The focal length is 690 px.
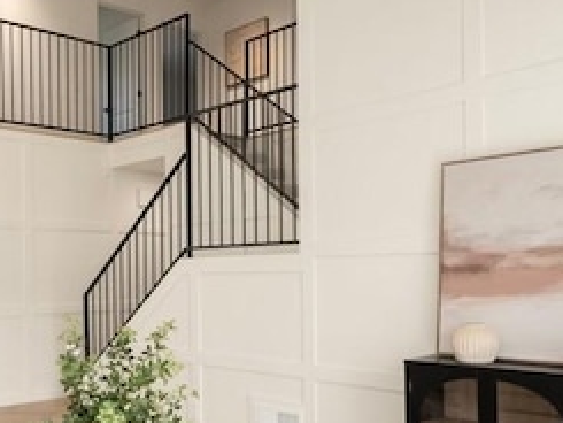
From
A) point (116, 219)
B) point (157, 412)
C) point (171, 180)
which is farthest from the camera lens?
point (116, 219)

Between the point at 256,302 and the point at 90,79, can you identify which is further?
the point at 90,79

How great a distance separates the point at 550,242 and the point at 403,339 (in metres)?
0.97

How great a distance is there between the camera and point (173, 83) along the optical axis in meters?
9.89

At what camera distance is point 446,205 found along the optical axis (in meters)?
3.94

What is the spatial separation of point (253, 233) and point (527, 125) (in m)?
2.75

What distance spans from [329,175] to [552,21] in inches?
57.2

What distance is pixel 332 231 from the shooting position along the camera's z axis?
14.7ft

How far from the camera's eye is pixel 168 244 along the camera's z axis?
23.4ft

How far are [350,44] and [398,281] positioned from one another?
149 cm

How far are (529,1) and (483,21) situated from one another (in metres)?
0.23

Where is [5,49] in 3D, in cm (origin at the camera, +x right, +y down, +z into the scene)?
(-326, -190, 791)

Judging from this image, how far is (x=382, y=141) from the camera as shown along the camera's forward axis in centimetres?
429

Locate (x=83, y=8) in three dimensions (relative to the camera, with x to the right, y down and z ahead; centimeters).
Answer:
(-265, -267, 909)

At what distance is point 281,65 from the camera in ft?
30.9

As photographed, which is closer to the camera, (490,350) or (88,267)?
(490,350)

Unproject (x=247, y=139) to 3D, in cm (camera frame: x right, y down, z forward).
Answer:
(-37, -67, 669)

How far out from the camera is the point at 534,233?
365cm

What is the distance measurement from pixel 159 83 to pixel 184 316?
5241mm

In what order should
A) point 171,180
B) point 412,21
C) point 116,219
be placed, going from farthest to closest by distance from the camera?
point 116,219, point 171,180, point 412,21

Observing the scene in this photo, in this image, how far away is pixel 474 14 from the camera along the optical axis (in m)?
3.98

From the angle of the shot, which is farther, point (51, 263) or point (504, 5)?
point (51, 263)

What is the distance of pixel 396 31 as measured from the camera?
14.0 ft
